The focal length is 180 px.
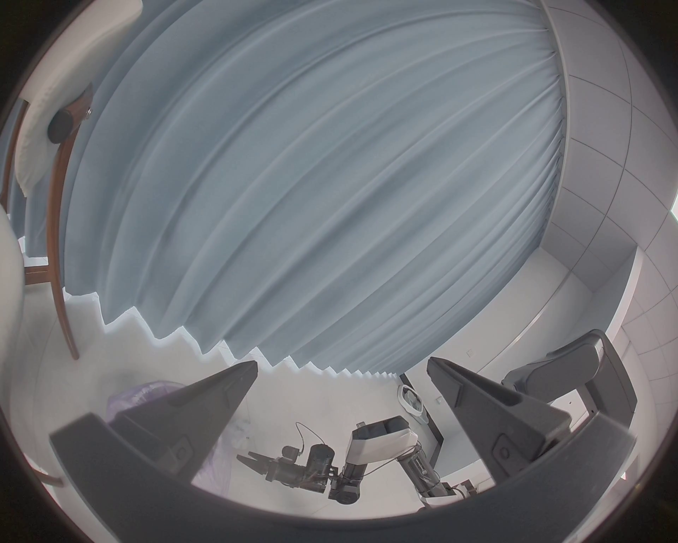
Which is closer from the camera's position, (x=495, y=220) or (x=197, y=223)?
(x=197, y=223)

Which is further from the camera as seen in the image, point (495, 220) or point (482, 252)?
point (482, 252)

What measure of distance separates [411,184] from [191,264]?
66.6 cm

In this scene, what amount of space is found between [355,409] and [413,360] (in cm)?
115.6

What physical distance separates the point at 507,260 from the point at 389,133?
5.619 feet

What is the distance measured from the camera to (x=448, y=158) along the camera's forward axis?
490 millimetres

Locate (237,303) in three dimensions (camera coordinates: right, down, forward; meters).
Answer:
(-0.320, 0.096, 0.519)

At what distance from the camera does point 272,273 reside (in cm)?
49.4

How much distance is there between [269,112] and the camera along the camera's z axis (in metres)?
0.308

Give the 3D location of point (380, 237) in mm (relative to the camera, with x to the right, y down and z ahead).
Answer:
(127, -110, 562)

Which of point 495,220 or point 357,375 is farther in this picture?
point 357,375

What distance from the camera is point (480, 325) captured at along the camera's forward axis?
1.840m

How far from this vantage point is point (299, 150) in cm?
35.8

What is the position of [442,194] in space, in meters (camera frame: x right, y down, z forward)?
(0.405, -0.306, 0.630)

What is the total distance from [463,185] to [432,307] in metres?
0.869

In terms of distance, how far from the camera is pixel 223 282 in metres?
0.515

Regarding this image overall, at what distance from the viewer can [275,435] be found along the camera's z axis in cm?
59.7

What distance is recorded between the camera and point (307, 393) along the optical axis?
92.4cm

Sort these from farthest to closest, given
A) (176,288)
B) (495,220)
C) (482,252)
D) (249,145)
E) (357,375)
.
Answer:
(357,375) → (482,252) → (495,220) → (176,288) → (249,145)

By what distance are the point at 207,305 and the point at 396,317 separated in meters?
0.992

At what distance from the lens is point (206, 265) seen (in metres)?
0.432

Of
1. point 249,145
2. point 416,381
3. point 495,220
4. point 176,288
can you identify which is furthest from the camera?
point 416,381

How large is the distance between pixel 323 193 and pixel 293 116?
0.200 meters
